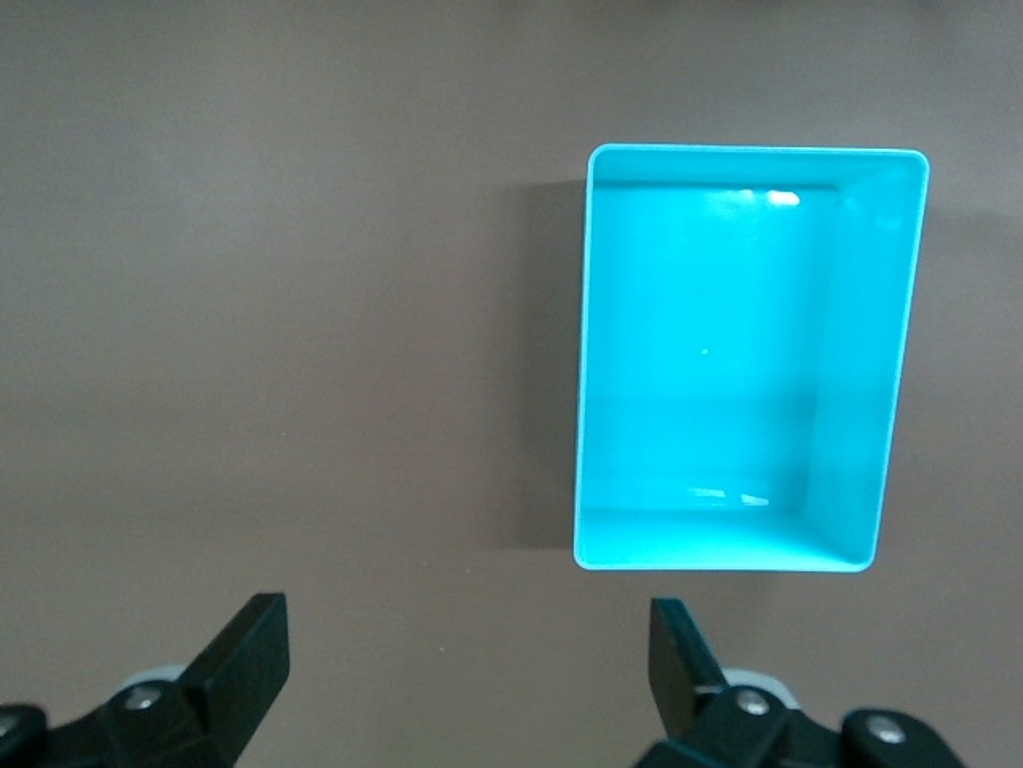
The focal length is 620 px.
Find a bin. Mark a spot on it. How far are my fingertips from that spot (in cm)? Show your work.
Where the fingertips would meet: at (474, 611), depth: about 16.4 cm
Bin: at (745, 154), depth: about 44.0 cm
Forward = object depth - fingertip depth = 44.0 - 16.4 = 27.6 cm
Right of the fingertips: about 17.5 cm
Down from the fingertips: about -22.6 cm
Straight-line distance = sqrt(forward^2 + right^2 + down^2) = sqrt(27.6^2 + 17.5^2 + (-22.6)^2) = 39.7 cm
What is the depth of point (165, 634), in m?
0.612
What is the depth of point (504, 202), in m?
0.532
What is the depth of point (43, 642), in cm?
61.4
